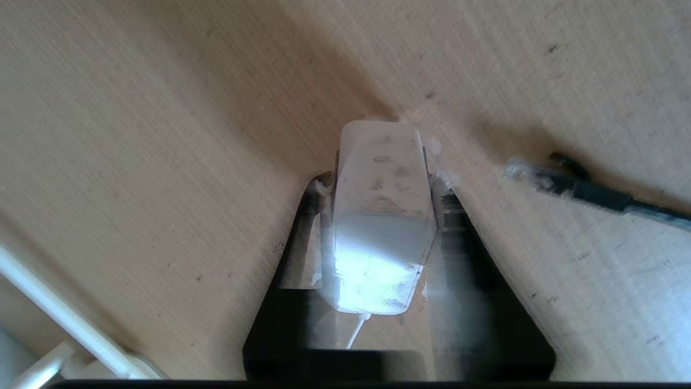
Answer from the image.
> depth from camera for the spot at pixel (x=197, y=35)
Depth: 151 millimetres.
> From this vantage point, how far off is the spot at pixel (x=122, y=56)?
Approximately 160 millimetres.
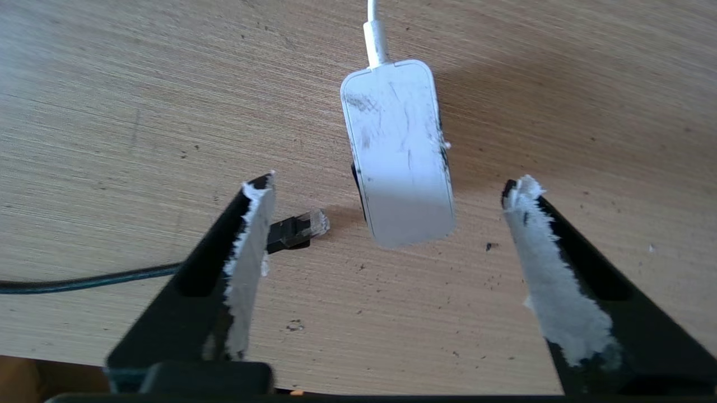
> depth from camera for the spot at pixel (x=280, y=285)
Depth: 214 millimetres.
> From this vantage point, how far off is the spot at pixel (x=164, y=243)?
Approximately 204 millimetres.
